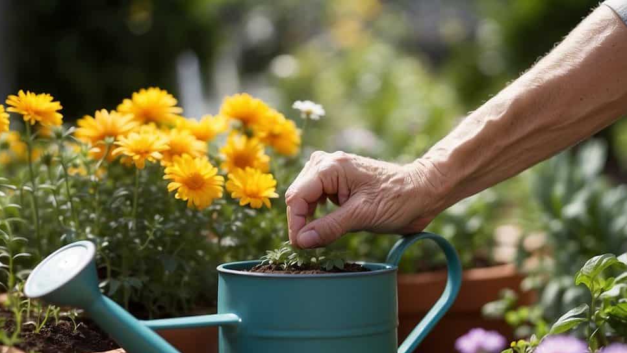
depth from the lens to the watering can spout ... 125 cm.
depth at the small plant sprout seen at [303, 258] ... 136 cm.
